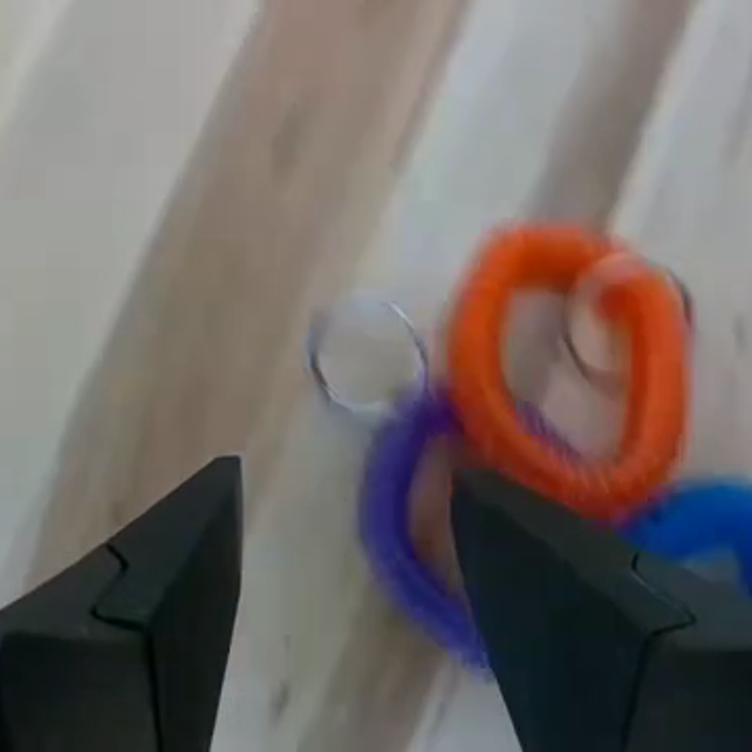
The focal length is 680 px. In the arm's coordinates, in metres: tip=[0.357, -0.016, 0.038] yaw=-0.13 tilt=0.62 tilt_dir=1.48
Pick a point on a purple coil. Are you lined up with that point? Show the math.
Purple coil: pixel (416, 521)
Spot straight below the gripper: (340, 512)
Gap right in the image: about 0.014 m
Gap up in the image: about -0.002 m
Image right, in the arm's axes = (cos(yaw), sin(yaw)) = (cos(-0.13), sin(-0.13)) = (0.992, -0.130)
Image up, in the arm's axes = (-sin(yaw), cos(yaw)) = (0.130, 0.992)
Move = gap right * image right + gap up * image up = 0.014 * (0.992, -0.130) + (-0.002) * (0.130, 0.992) = (0.014, -0.004) m
Goal = tip + move = (0.357, -0.016) + (0.014, -0.004) = (0.371, -0.020) m
Distance to move = sqrt(0.014^2 + (-0.004)^2) = 0.015 m
Lined up (within 0.02 m)? 0.015 < 0.02, so yes
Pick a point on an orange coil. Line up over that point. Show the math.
Orange coil: pixel (562, 366)
Spot straight below the gripper: (340, 512)
Gap right in the image: about 0.045 m
Gap up in the image: about 0.028 m
Image right, in the arm's axes = (cos(yaw), sin(yaw)) = (cos(-0.13), sin(-0.13)) = (0.992, -0.130)
Image up, in the arm's axes = (-sin(yaw), cos(yaw)) = (0.130, 0.992)
Move = gap right * image right + gap up * image up = 0.045 * (0.992, -0.130) + 0.028 * (0.130, 0.992) = (0.048, 0.022) m
Goal = tip + move = (0.357, -0.016) + (0.048, 0.022) = (0.405, 0.006) m
Distance to move = sqrt(0.048^2 + 0.022^2) = 0.053 m
Lined up before moving (within 0.02 m)? 0.053 >= 0.02, so no
